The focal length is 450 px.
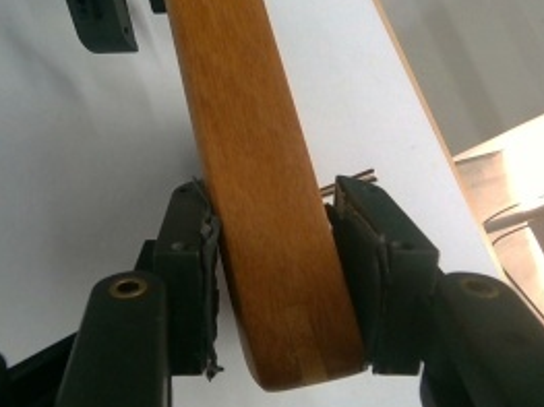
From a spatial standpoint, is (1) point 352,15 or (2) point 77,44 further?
(1) point 352,15

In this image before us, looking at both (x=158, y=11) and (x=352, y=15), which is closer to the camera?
(x=158, y=11)

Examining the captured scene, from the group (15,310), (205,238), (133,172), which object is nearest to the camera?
(205,238)

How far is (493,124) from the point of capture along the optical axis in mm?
1613

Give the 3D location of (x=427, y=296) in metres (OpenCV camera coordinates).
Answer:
(0.025, 0.015, 0.077)

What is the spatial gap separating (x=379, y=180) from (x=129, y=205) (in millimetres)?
209

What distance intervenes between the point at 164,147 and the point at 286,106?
14.6 centimetres

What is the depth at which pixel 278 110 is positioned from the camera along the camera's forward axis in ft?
0.316

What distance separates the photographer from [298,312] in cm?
8.5

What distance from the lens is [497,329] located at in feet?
0.209

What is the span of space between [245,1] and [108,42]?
0.095 metres

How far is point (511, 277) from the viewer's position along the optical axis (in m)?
2.071

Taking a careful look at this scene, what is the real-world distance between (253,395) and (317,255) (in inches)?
5.80

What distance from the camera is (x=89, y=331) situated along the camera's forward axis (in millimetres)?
59

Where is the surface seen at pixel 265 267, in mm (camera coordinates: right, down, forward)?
(-1, 12, 86)

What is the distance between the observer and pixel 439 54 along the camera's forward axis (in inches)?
65.53

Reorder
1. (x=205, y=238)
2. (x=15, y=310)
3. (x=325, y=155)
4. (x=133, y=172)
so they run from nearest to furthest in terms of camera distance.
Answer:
(x=205, y=238) < (x=15, y=310) < (x=133, y=172) < (x=325, y=155)

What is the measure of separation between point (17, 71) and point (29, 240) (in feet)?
0.258

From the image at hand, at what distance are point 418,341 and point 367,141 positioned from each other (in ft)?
0.965

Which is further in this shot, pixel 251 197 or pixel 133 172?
pixel 133 172

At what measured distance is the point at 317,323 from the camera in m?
0.085

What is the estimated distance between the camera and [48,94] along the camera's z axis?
19.7cm

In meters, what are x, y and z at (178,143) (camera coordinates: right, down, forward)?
(-0.050, -0.032, 0.237)
